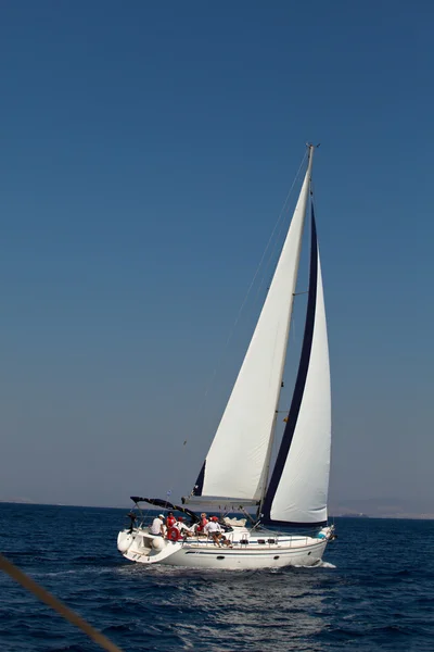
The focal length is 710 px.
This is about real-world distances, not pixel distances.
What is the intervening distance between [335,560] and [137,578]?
1722cm

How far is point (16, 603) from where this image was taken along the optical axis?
65.5 ft

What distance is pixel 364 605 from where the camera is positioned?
22422mm

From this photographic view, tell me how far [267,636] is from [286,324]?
15429mm

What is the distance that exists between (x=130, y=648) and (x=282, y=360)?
16.7 metres

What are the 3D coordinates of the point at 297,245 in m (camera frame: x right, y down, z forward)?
(3.54, -3.54, 31.02)

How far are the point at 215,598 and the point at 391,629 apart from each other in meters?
5.27

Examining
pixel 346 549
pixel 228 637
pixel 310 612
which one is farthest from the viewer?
pixel 346 549

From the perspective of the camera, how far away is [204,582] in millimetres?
23641

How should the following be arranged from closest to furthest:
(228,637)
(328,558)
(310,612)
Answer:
1. (228,637)
2. (310,612)
3. (328,558)

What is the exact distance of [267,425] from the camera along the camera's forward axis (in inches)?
1185

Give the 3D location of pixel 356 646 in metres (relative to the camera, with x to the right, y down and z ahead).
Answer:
(3.30, 7.56, 16.77)

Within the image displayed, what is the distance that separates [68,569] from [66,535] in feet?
86.9

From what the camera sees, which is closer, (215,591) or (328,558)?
(215,591)

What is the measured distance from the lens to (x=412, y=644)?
56.9 ft

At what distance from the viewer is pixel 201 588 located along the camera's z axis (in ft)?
74.5

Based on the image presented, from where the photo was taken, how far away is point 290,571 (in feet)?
90.3

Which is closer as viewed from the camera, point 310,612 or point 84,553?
point 310,612

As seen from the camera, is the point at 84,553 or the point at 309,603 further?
the point at 84,553

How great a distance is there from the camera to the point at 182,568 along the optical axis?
25891 mm

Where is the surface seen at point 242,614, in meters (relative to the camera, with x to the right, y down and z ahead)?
(0.70, 7.88, 19.38)

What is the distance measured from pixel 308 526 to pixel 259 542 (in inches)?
121

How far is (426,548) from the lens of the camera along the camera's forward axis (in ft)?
198
